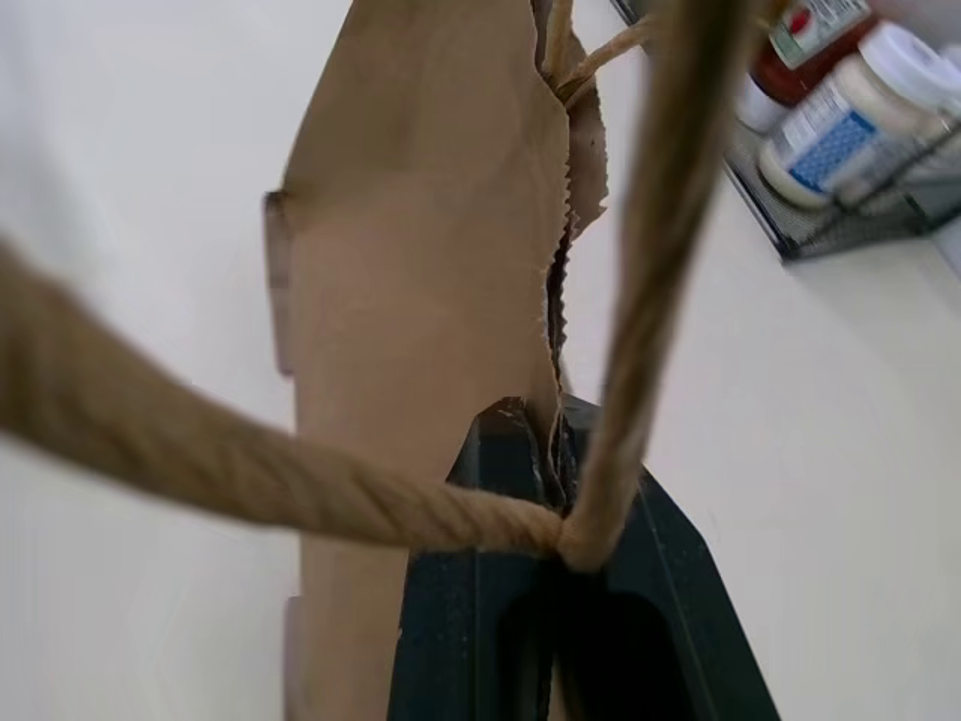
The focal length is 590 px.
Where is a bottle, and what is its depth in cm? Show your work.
Pixel: (882, 98)
Opposite edges: (820, 85), (890, 156)
Apparent span = √((890 − 820)² + (156 − 85)²) = 100 px
Actual span ≈ 6.2 cm
Depth = focal length × actual span ÷ apparent span = 590 × 6.2 ÷ 100 = 36.6 cm
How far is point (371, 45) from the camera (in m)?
0.143
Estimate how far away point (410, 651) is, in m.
0.056
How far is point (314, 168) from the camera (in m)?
0.172
